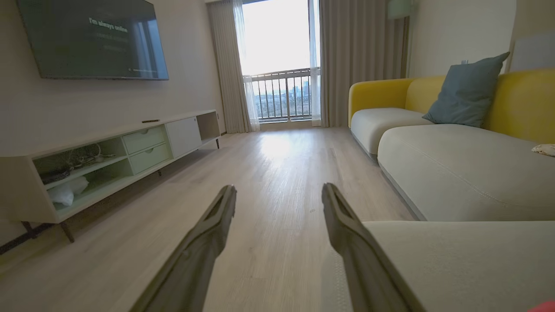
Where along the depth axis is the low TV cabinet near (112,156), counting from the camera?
1.40 m
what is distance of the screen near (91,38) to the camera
1.41 m
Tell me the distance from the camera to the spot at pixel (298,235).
1.00 m
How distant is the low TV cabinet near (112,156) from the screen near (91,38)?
0.82 m
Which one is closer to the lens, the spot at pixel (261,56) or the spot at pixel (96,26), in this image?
The spot at pixel (96,26)
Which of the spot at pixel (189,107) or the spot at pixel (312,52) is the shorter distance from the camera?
The spot at pixel (189,107)
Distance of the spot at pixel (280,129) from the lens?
3.55 m
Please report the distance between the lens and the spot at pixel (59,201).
1.07 m
